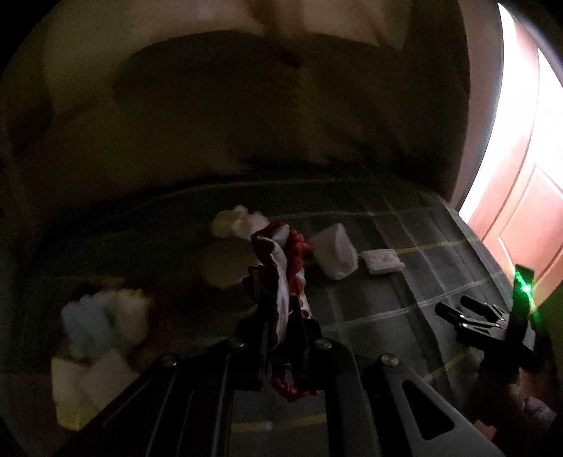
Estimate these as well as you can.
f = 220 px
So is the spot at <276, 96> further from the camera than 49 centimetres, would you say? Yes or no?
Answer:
no
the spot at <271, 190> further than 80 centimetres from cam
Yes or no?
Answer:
no
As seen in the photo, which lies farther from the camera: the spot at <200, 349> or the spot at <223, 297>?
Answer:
the spot at <223, 297>
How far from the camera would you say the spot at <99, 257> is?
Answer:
roughly 32.8 centimetres
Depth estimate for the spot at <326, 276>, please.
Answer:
roughly 31.9 centimetres
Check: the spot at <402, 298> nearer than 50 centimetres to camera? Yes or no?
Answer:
yes
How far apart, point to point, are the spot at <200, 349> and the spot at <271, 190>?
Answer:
roughly 35.1 centimetres
